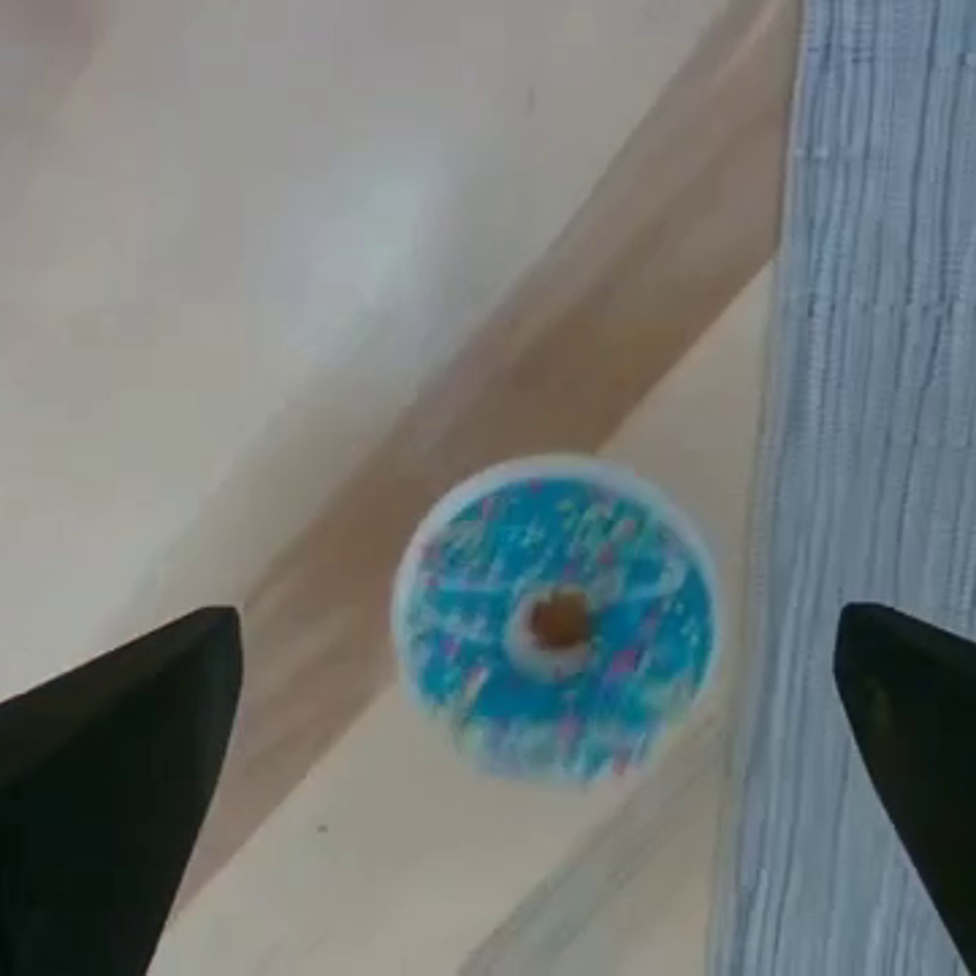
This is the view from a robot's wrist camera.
The distance separating the tiny blue donut near (557, 616) from the fingertips is 2 centimeters.
